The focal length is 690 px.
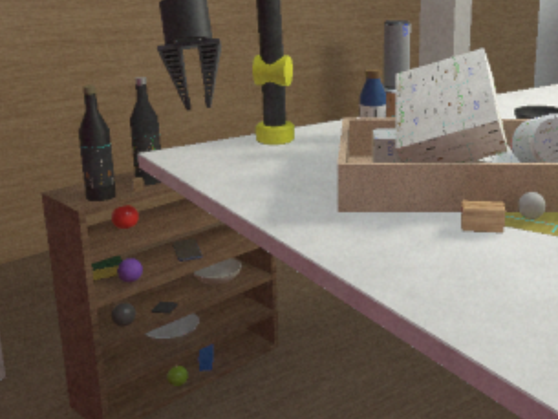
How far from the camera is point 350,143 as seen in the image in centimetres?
129.8

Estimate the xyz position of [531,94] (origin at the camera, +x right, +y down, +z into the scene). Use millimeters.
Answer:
(699, -319, 1841)

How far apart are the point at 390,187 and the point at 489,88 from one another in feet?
0.741

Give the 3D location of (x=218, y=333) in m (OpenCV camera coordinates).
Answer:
(-0.185, 0.392, 2.304)

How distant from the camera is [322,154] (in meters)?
1.337

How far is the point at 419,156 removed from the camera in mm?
1041

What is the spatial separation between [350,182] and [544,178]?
289 millimetres

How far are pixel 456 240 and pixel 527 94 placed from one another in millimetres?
1084

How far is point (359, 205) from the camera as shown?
1034mm

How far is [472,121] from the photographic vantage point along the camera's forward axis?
1.001 meters

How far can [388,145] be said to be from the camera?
111.6 cm

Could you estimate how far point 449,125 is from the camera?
1.019m

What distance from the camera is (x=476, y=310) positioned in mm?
747
